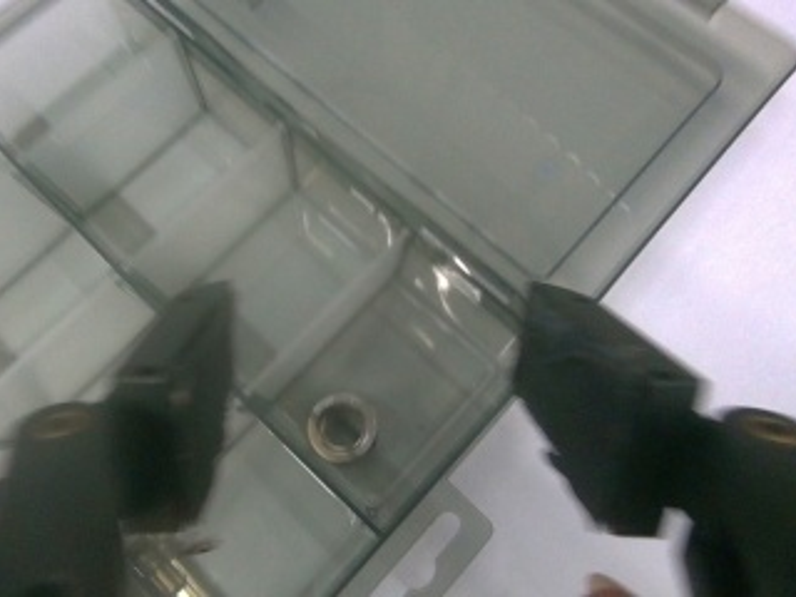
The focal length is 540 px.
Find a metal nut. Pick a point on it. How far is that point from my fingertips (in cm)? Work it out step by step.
Where the fingertips would meet: pixel (365, 329), depth ~ 11.2 cm
Metal nut: pixel (334, 424), depth ~ 17.4 cm
Ahead = object depth - fingertip depth = 17.4 - 11.2 = 6.2 cm
Right of the fingertips ~ -0.5 cm
Down from the fingertips ~ 3.4 cm
Total distance = sqrt(ahead**2 + right**2 + down**2) = sqrt(6.2**2 + (-0.5)**2 + 3.4**2) = 7.1 cm
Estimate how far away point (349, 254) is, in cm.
18.9
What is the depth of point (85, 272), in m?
0.190
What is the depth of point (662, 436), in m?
0.069
